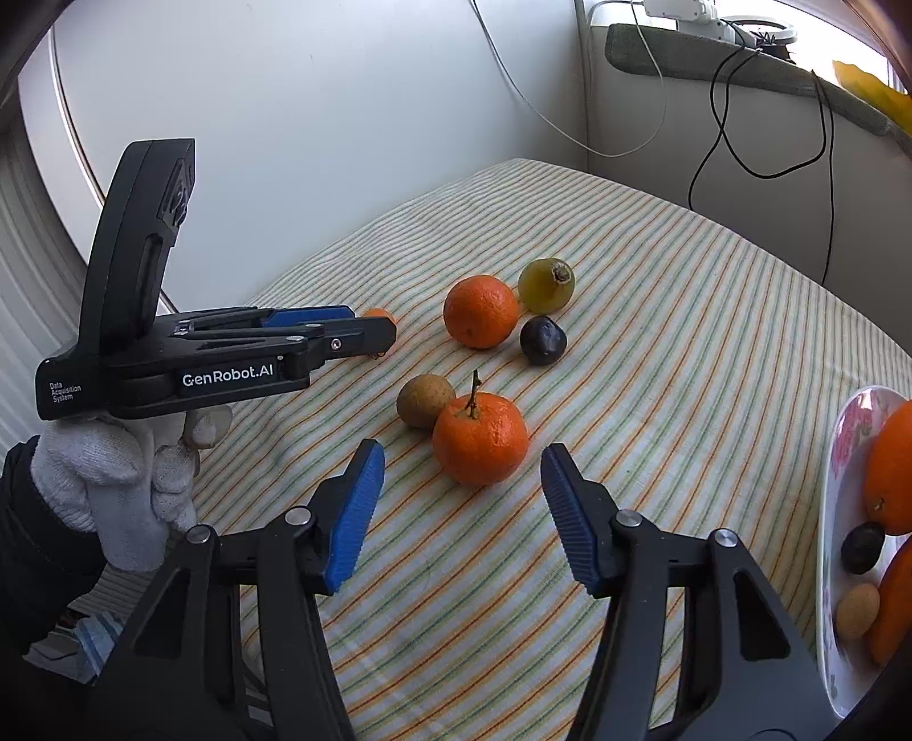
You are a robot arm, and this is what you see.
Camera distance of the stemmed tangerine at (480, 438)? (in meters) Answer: 0.123 meters
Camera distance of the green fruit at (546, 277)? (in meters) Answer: 0.185 meters
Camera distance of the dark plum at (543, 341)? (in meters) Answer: 0.168 meters
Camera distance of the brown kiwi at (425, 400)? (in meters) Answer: 0.151 meters
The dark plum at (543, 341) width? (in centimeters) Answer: 2.3 centimeters
